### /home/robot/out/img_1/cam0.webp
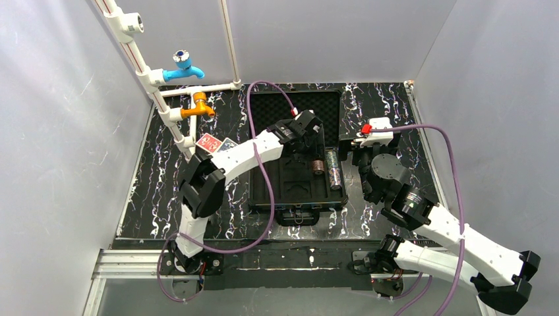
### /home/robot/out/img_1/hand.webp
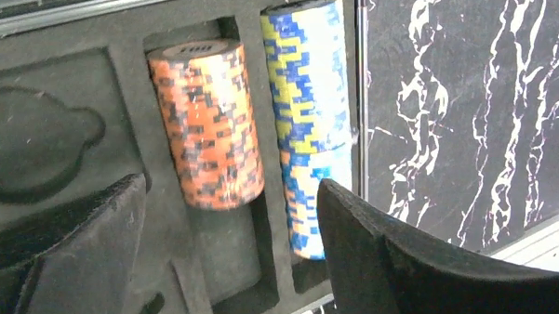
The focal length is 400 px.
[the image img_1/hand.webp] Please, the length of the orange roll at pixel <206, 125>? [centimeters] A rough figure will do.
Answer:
7 centimetres
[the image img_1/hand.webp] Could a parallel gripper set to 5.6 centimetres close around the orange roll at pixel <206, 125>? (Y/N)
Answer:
Y
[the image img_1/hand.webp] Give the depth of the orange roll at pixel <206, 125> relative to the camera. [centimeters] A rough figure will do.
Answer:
16 centimetres
